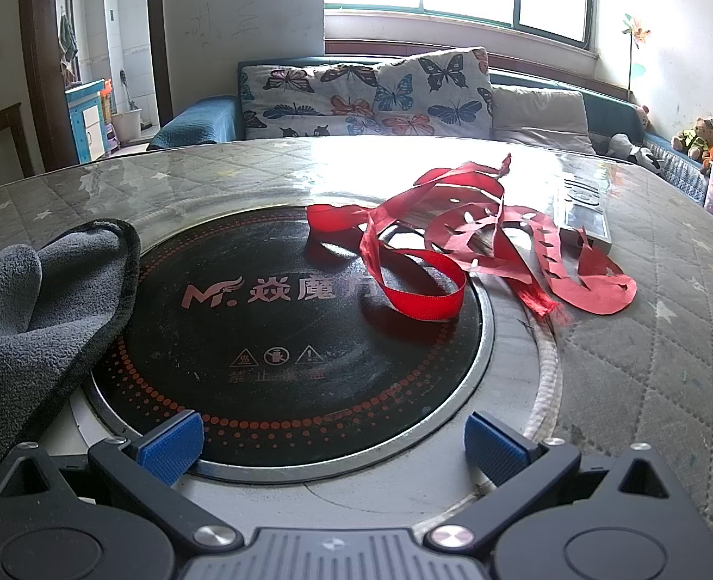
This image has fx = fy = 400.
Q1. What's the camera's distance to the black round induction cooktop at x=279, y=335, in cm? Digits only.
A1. 20.1

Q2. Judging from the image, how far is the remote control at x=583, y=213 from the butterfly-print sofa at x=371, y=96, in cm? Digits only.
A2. 157.5

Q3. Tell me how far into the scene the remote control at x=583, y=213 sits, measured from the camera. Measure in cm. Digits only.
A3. 31.5

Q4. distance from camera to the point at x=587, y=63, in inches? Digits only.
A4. 94.8

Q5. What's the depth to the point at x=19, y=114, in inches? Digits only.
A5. 61.9

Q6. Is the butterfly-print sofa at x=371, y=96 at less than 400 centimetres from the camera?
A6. Yes

